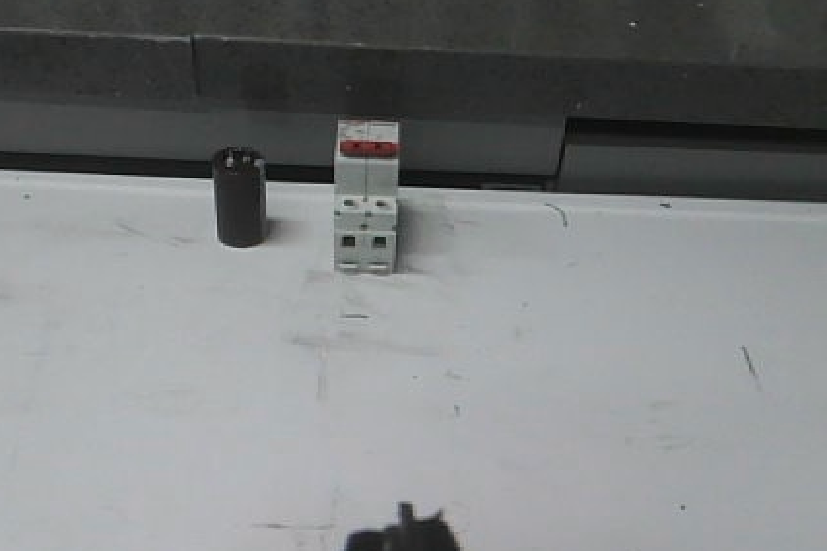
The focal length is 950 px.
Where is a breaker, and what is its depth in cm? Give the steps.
Location: (367, 146)
Edge pixels: (366, 121), (366, 270)
Size in the image = 270 − 121 = 149 px
Real size ≈ 8.4 cm
Depth = focal length × real size ÷ size in the image = 950 × 8.4 ÷ 149 = 53.6 cm
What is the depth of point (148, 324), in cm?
50.9
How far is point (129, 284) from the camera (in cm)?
53.3
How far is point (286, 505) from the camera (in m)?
0.420
